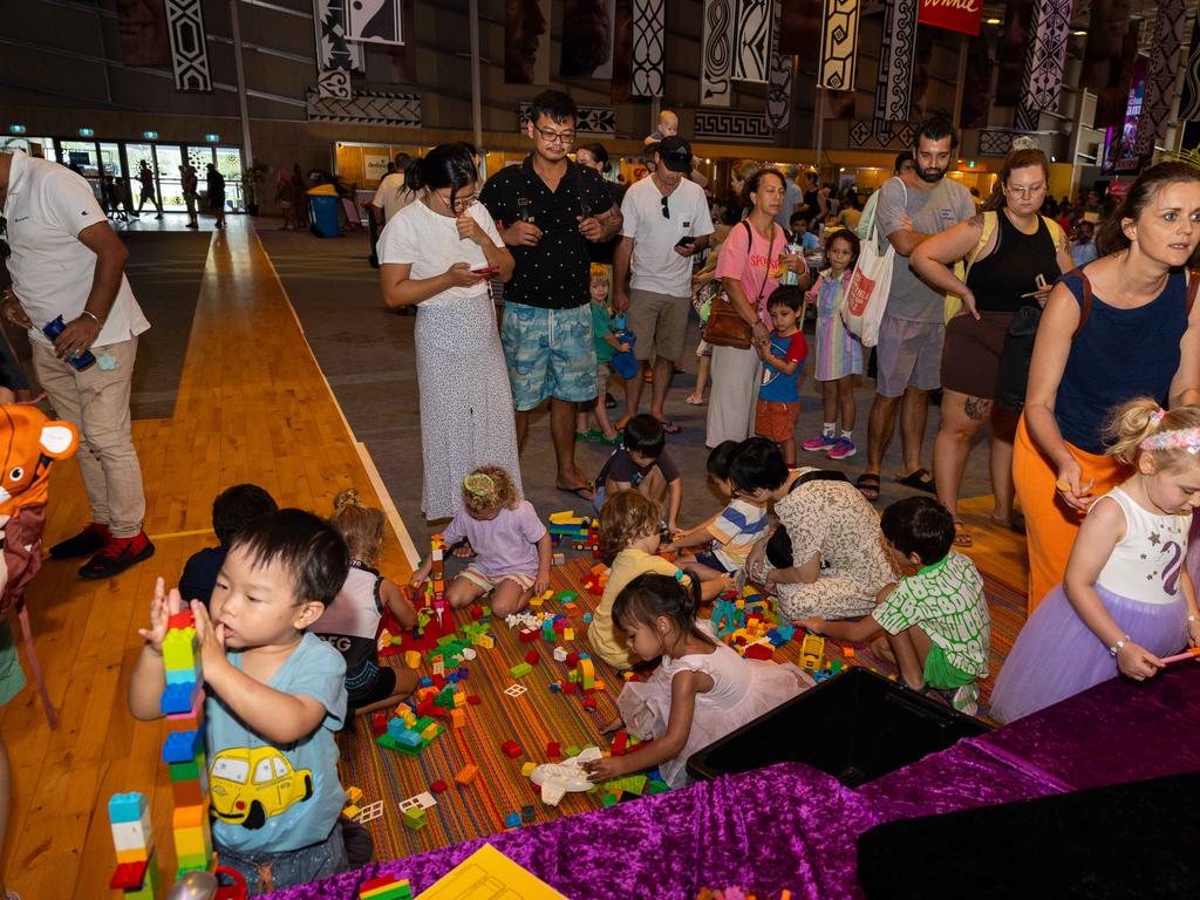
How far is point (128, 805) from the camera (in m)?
1.22
